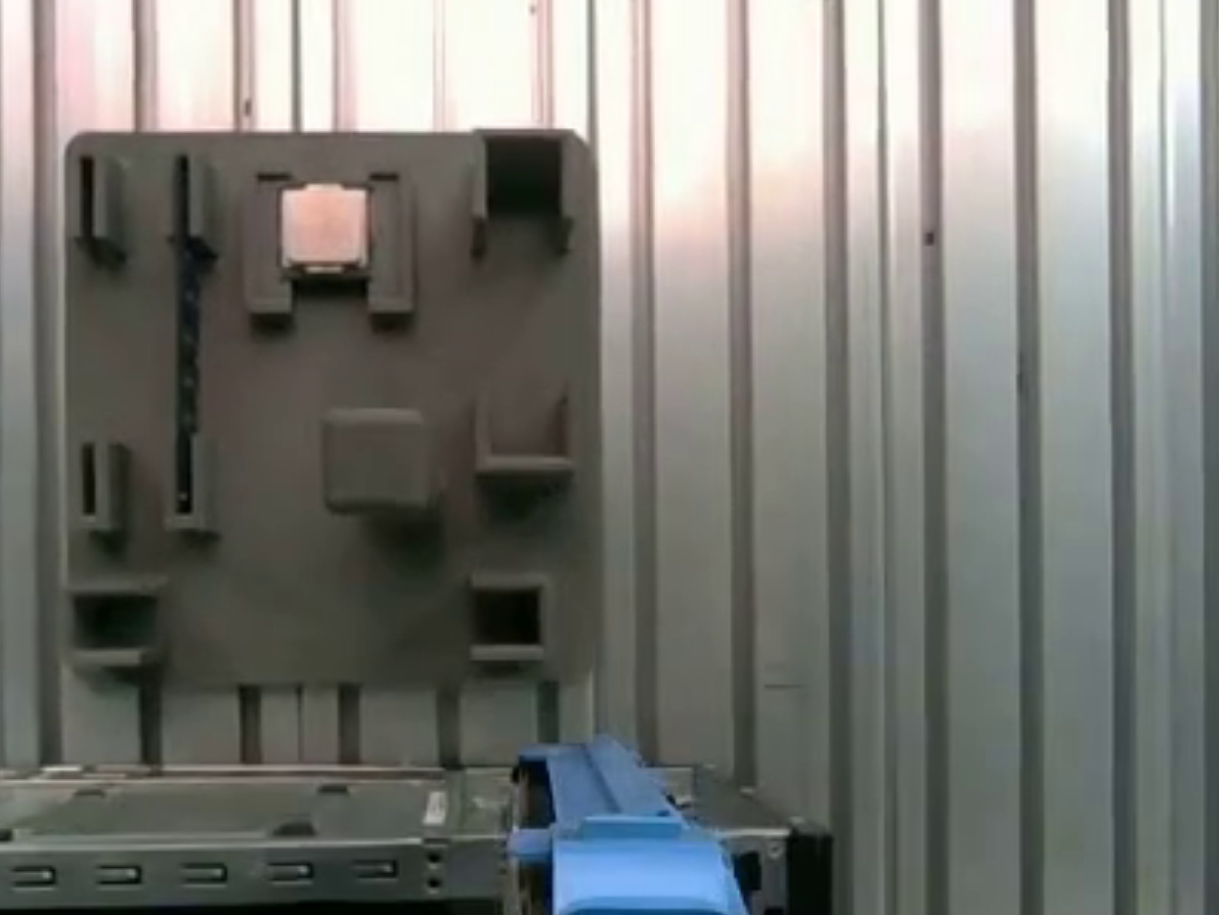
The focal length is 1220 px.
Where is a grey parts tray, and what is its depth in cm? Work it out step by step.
Pixel: (336, 330)
Endpoints: (331, 136), (331, 683)
Apparent span = 683 - 136 = 547 px
Real span ≈ 21.6 cm
Depth = focal length × real span / apparent span = 1220 × 21.6 / 547 = 48.2 cm
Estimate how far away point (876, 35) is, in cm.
50.0
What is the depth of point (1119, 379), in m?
0.503
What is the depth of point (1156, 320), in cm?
50.4
